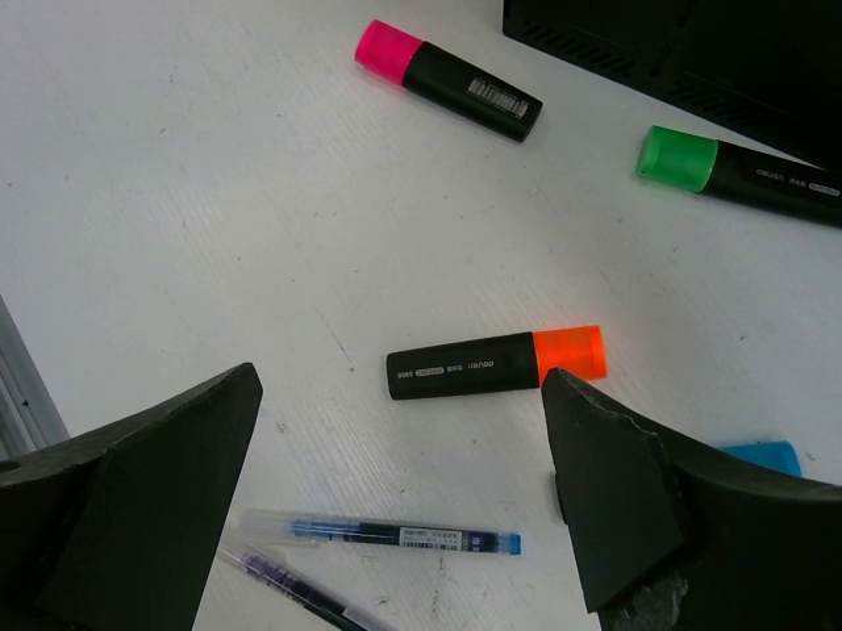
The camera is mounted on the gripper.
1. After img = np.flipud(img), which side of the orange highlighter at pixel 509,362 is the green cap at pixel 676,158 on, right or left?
right
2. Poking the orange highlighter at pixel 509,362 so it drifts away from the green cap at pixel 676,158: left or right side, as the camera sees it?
right
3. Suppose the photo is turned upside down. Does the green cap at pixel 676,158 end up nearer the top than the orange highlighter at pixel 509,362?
no
